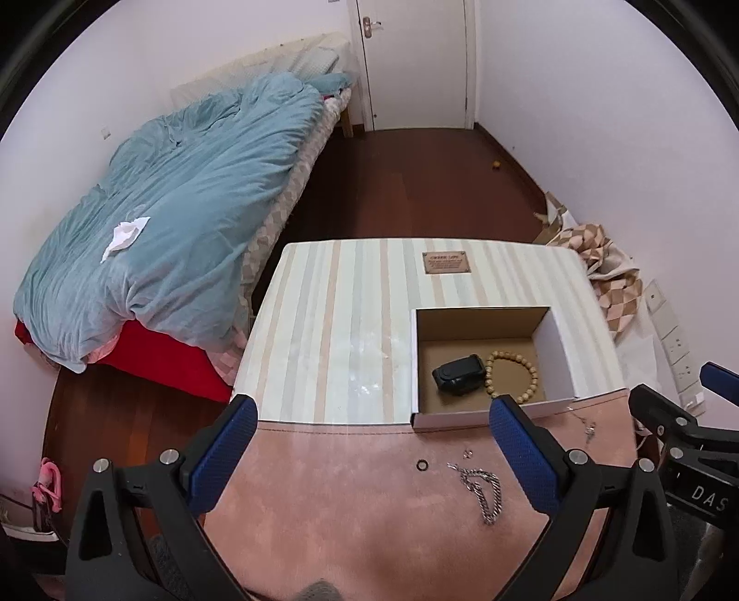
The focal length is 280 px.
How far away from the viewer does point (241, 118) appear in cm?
100.1

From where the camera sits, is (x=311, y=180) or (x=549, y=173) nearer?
(x=549, y=173)

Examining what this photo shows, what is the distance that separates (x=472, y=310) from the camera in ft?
1.021

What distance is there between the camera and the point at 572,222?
2.692 feet

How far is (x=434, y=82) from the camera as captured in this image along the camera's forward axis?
5.388ft

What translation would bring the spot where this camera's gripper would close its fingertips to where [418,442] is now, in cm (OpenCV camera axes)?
(5.3, 11.0, 16.5)

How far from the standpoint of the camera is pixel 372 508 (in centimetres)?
25.5

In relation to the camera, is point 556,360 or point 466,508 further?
point 556,360

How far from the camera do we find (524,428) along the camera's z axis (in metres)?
0.080

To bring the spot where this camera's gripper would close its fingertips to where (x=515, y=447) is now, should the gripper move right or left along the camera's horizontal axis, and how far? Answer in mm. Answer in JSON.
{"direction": "right", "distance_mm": 50}

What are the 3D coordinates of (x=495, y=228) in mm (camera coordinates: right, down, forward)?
(566, -390, 1164)

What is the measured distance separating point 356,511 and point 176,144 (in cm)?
186.4

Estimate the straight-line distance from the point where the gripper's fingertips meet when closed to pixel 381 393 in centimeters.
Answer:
21.4

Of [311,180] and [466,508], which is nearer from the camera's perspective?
[466,508]

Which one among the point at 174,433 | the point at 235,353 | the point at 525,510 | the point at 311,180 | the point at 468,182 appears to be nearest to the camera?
the point at 525,510

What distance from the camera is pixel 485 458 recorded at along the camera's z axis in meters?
0.273

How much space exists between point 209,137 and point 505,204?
1.460 meters

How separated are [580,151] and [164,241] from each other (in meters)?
1.380

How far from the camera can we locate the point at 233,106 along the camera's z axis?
1.222 meters

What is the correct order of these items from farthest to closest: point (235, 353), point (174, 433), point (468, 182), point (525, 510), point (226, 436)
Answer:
point (468, 182) > point (174, 433) > point (235, 353) > point (525, 510) > point (226, 436)

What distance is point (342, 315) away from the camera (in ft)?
1.337

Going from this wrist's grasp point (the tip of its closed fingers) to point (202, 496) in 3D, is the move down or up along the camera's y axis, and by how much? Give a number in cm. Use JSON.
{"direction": "down", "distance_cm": 1.8}

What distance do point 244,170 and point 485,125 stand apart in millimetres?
2080

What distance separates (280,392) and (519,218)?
52.37 inches

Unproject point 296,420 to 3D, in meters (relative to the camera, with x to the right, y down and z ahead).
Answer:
(-0.092, 0.130, 0.323)

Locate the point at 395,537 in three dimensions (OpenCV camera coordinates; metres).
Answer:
(0.025, 0.238, 0.232)

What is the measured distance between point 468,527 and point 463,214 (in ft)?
4.164
